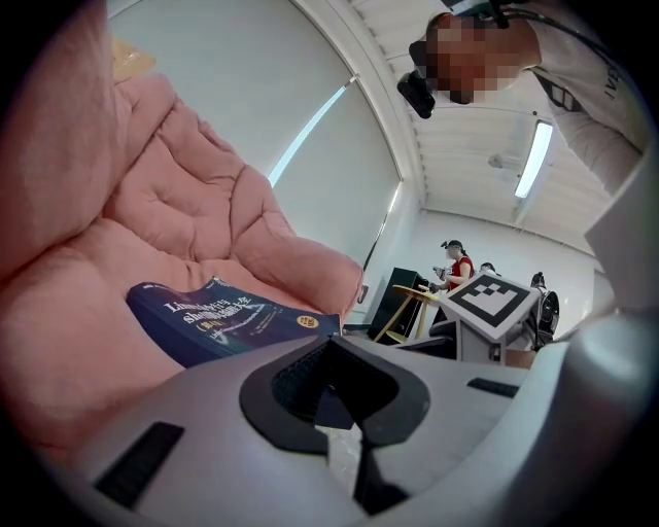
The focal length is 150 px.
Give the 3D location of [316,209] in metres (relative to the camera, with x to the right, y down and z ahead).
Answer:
(-0.084, -0.400, 1.197)

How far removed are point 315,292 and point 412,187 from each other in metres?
2.71

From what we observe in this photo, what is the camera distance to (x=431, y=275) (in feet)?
7.93

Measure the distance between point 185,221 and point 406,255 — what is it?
307.2 cm

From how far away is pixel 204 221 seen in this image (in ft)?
1.18

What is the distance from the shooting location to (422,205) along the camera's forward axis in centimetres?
281.5

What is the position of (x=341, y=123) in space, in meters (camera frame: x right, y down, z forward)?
(0.126, -1.218, 1.116)

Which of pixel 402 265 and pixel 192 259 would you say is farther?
pixel 402 265

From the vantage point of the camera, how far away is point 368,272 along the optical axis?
210.6 cm

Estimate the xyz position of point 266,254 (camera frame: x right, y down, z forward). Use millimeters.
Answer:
(-151, -12, 370)

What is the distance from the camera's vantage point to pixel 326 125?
102.0cm

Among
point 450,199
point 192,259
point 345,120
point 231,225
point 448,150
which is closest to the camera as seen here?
point 192,259

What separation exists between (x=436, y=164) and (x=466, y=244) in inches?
59.01

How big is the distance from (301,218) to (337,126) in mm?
897

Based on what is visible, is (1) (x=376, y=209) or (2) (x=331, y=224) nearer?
(2) (x=331, y=224)

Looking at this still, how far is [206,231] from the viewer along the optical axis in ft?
1.17

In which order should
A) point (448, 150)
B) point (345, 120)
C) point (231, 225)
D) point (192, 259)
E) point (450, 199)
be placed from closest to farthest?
point (192, 259)
point (231, 225)
point (345, 120)
point (448, 150)
point (450, 199)

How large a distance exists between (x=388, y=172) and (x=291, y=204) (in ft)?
5.49

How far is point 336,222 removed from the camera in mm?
1413

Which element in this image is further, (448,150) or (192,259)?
(448,150)

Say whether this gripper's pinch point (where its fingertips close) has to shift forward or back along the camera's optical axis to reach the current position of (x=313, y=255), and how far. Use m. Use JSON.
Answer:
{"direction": "forward", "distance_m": 0.236}

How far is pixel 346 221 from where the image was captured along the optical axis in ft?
5.00

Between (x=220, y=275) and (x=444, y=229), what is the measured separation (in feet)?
11.09

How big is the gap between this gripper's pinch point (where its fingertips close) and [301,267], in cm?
23.8

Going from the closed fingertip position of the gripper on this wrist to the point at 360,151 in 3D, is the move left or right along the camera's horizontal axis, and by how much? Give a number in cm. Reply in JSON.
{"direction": "right", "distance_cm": 34.2}

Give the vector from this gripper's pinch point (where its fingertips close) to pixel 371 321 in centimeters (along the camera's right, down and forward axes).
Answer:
(63.6, 85.6, 203.4)

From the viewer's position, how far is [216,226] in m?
0.39
